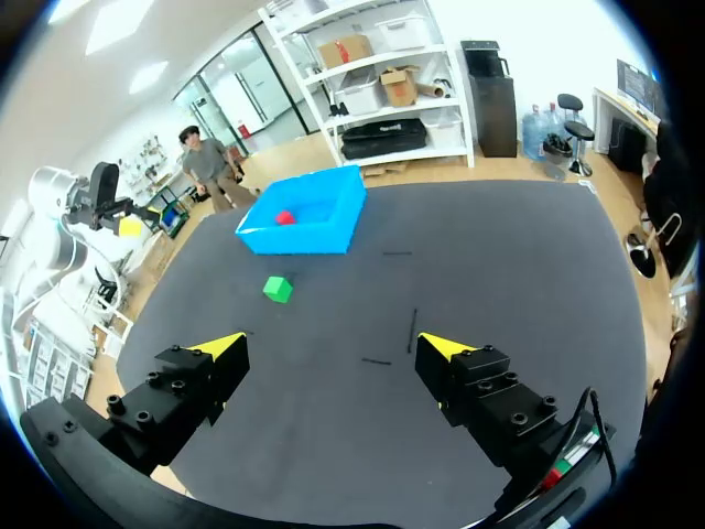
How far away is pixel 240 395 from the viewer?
0.905 feet

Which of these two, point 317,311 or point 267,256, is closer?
point 317,311

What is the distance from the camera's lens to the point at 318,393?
0.247 m

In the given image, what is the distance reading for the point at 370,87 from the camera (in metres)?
1.260

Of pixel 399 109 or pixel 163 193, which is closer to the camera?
pixel 399 109

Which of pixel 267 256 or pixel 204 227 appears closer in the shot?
pixel 267 256

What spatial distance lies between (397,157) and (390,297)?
1.680m

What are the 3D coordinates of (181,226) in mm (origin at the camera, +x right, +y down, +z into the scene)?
(-2717, -517, 3311)

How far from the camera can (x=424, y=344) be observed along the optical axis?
9.7cm

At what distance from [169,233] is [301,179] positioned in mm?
3861

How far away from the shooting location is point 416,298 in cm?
28.5

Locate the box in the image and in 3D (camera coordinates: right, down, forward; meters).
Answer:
[303, 238], at (-0.060, -0.030, 0.379)

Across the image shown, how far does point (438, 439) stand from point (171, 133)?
5.423 meters

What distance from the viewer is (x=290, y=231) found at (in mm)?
372

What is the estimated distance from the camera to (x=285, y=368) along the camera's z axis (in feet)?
0.935

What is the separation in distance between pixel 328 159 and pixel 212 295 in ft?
7.472

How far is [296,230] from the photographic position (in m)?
0.365

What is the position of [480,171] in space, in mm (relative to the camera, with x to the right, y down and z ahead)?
(1058, -641, 1438)
